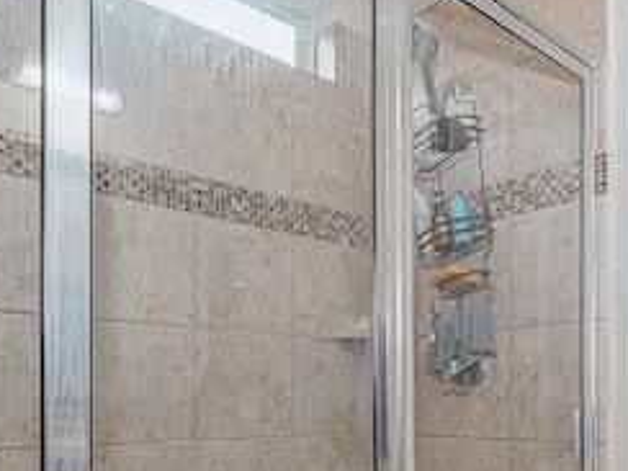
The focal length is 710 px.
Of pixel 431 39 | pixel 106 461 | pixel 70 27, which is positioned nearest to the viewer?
pixel 70 27

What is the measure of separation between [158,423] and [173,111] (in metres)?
0.61

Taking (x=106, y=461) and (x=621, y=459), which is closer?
(x=106, y=461)

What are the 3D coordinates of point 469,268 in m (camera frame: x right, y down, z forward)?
(0.37, 0.08, 1.66)

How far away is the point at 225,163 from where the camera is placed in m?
1.65

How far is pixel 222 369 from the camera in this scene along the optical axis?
152cm

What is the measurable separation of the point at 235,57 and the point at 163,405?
2.35ft

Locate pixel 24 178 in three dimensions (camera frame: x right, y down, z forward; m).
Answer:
(-0.56, -0.10, 1.60)

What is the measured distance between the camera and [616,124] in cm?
177

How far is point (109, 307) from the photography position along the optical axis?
1.41 meters

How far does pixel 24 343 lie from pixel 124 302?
25 cm

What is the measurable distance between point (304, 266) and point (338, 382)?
0.85 feet

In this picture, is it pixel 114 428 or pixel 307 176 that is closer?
pixel 114 428

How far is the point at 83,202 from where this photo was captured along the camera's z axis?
1035mm

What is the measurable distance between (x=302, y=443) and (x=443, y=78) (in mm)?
860

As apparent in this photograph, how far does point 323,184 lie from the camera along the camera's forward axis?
1.55 m

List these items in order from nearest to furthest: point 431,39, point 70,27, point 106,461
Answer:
point 70,27 → point 106,461 → point 431,39

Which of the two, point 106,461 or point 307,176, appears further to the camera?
point 307,176

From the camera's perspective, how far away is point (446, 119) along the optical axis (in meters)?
1.64

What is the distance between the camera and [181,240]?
161 centimetres

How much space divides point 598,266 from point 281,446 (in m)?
0.91

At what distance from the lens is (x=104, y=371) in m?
1.30

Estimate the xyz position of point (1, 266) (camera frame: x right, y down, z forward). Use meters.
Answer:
(-0.59, 0.08, 1.54)
